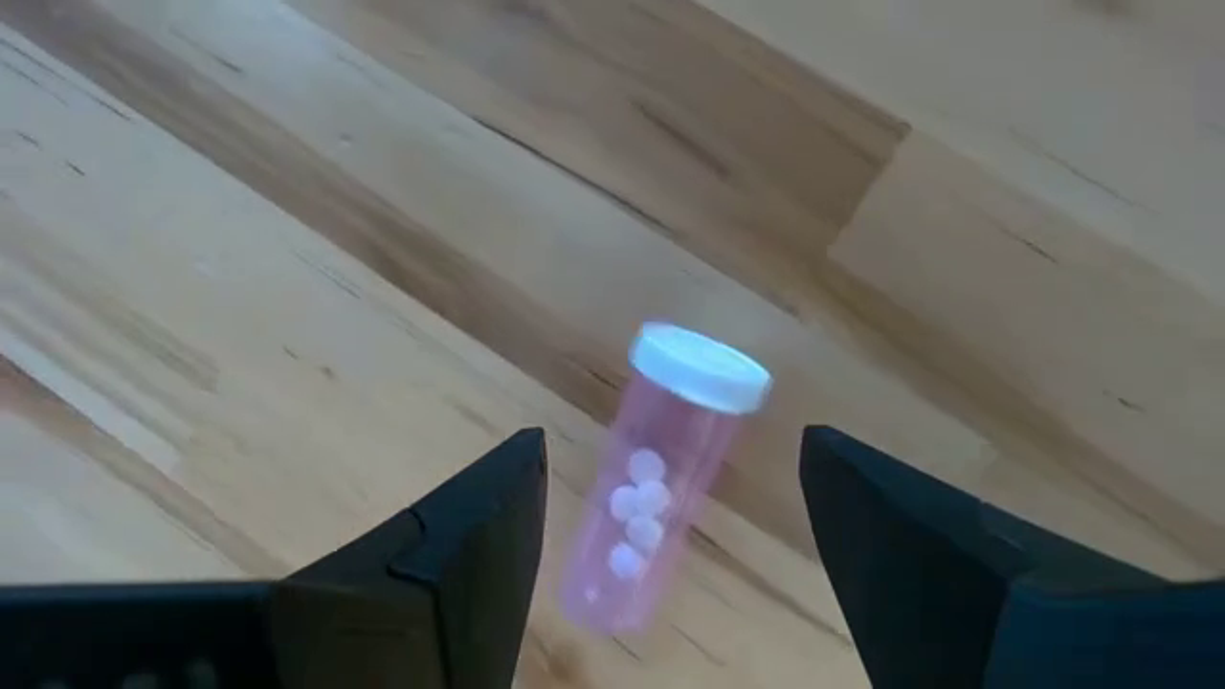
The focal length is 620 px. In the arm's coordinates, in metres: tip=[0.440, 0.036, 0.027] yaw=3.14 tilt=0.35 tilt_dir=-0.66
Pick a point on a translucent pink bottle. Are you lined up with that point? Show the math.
Translucent pink bottle: pixel (699, 383)
Spot straight below the gripper: (708, 413)
Gap right in the image ≈ -0.001 m
Gap up in the image ≈ 0.007 m
Image right, in the arm's axes = (cos(yaw), sin(yaw)) = (cos(3.14), sin(3.14)) = (-1.000, 0.002)
Image up, in the arm's axes = (-sin(yaw), cos(yaw)) = (-0.002, -1.000)
Move = gap right · image right + gap up · image up = -0.001 · (-1.000, 0.002) + 0.007 · (-0.002, -1.000) = (0.001, -0.007) m
New position = tip + move = (0.440, 0.036) + (0.001, -0.007) = (0.441, 0.029) m
Distance to move = √(0.001² + (-0.007)²) = 0.007 m
Lined up (within 0.02 m)? 0.007 < 0.02, so yes
